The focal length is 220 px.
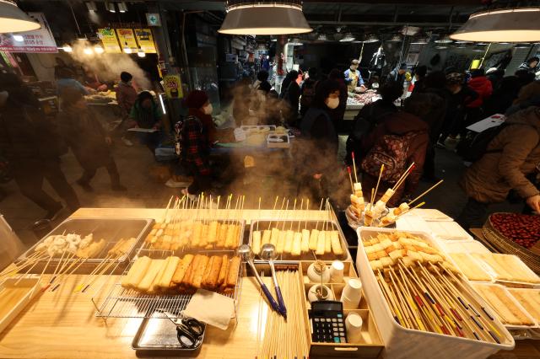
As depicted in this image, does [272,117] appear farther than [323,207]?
Yes

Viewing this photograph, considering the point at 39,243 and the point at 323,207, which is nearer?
the point at 39,243

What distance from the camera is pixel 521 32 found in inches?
85.0

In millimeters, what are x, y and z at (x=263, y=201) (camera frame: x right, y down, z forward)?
(-152, 538, 5297)

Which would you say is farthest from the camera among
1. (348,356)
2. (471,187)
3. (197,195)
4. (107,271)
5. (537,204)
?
(197,195)

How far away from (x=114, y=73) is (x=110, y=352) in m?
13.0

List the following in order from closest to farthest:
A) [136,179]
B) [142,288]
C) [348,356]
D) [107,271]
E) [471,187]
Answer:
[348,356] < [142,288] < [107,271] < [471,187] < [136,179]

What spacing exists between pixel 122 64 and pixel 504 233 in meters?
14.0

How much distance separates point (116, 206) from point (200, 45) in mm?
7661

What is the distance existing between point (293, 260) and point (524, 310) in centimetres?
163

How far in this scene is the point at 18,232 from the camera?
445cm

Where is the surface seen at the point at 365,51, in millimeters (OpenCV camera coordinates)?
(7002, -9346, 16109)

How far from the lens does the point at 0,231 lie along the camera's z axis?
2.15 m

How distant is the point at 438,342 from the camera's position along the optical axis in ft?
4.07

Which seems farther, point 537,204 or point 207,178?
point 207,178

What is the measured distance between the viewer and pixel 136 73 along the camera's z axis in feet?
35.7

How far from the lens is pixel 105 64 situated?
1043 cm

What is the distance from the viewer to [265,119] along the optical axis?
7.20 metres

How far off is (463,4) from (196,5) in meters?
5.93

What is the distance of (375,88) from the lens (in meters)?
11.4

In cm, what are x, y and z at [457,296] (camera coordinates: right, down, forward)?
(124, 77, 145)

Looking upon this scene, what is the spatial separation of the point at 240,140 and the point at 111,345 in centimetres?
429

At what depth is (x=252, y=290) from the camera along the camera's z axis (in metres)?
1.94
